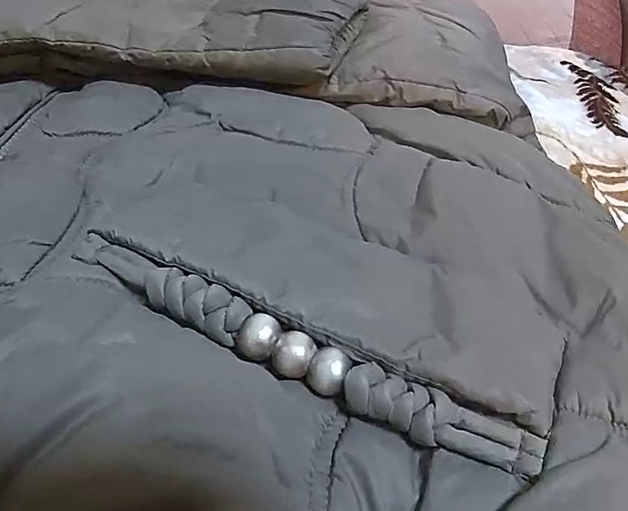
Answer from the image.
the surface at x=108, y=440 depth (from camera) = 0.098 m
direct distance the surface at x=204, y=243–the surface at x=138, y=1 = 0.199 m
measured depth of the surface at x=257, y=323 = 0.129 m
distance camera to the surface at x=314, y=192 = 0.183 m
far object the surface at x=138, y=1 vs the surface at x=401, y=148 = The surface at x=138, y=1
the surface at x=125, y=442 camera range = 0.099 m
